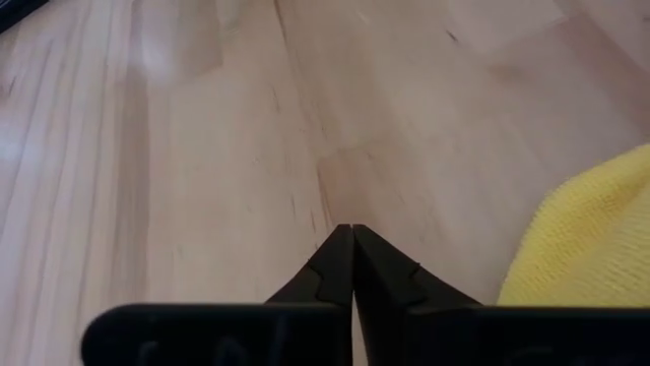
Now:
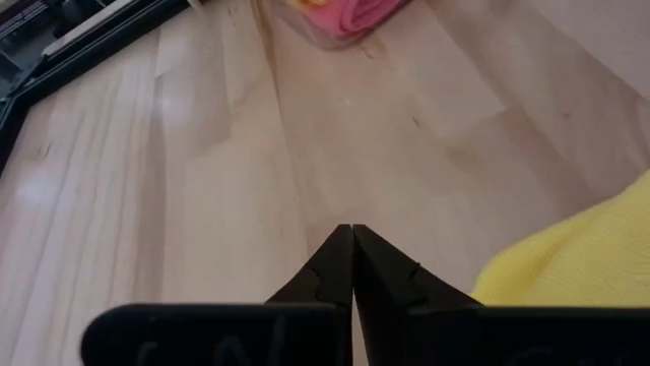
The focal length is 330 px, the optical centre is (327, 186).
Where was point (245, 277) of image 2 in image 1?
[243, 219]
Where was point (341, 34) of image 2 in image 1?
out of view
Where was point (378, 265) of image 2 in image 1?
on the gripper
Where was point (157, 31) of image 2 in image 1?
out of view
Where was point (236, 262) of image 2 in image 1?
[232, 203]
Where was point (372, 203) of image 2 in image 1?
[397, 132]
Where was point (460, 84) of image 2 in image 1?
out of view
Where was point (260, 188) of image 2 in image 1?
[260, 119]
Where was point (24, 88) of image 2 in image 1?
out of view
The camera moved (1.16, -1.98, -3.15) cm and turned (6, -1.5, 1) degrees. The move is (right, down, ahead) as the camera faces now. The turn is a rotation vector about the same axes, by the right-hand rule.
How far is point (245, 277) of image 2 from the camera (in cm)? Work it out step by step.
Match in image 1: (243, 219)
Lens distortion: small
Without the rotation = (243, 219) rotated by (-6, 1.5, -1) degrees = (252, 255)
Shift in y = 255 − 277 = -22 px
Pixels from centre = 255 − 186 = 69 px
Depth = (focal length × move down − pixels from centre × move ahead) / shift = (330 × (-1.98) − 69 × (-3.15)) / (-22) = (-653.4 − (-217.35)) / (-22) = -436.05 / (-22) = 19.8 cm
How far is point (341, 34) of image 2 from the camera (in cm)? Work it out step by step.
Match in image 1: out of view, so can't triangulate
Estimated depth ≈ 25.5 cm
